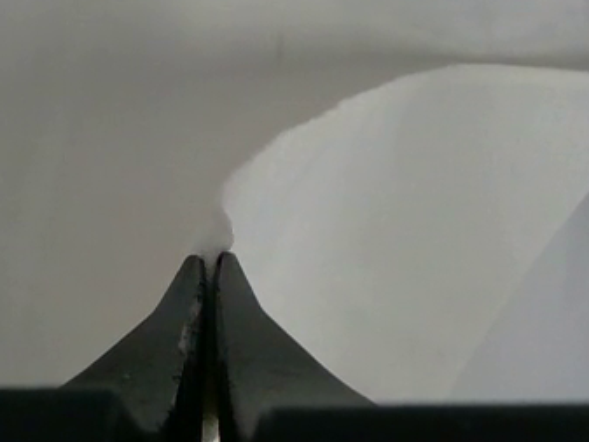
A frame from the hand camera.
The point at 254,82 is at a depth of 265 mm.
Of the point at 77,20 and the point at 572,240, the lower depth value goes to the point at 77,20.
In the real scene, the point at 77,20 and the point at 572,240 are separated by 335 mm, point to point.
